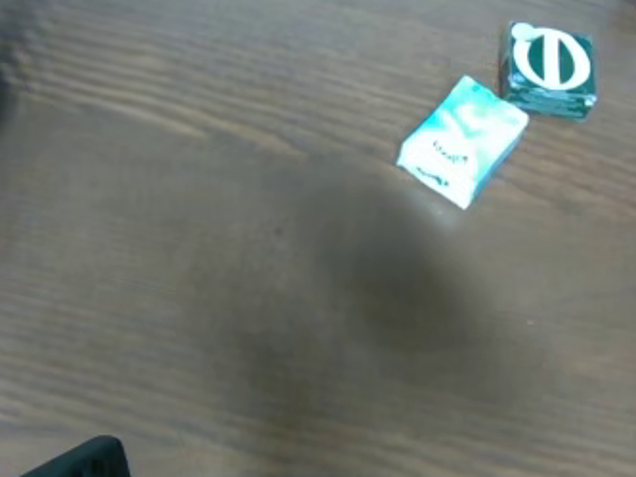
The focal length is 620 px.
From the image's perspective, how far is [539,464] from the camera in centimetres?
30.8

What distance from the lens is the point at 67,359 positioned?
1.081 feet

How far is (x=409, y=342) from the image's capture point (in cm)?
33.8

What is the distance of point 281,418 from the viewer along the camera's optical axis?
31.8 centimetres

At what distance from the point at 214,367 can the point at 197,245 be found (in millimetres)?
72

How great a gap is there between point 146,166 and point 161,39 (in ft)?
0.333

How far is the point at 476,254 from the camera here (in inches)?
14.41

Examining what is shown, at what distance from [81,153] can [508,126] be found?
0.255 m

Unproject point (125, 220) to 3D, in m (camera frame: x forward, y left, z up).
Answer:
(0.368, 0.104, 0.010)

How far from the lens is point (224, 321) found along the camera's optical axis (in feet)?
1.121

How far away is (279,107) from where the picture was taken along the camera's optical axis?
41.1 centimetres

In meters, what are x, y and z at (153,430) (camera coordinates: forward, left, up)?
(0.314, 0.077, -0.093)

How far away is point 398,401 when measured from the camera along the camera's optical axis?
0.323m

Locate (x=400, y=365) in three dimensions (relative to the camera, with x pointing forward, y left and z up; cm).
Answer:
(33.2, -4.5, -6.9)

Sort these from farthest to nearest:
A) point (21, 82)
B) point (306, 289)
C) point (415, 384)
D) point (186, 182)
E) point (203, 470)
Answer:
point (21, 82), point (186, 182), point (306, 289), point (415, 384), point (203, 470)

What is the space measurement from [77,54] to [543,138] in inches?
12.09

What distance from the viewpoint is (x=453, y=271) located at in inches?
14.17

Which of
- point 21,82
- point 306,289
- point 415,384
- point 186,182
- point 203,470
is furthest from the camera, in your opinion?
point 21,82

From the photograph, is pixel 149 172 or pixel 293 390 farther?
pixel 149 172

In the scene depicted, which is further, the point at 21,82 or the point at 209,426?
the point at 21,82

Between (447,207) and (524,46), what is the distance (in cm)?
13.6

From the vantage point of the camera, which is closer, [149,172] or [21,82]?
[149,172]

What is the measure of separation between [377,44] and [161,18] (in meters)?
0.146
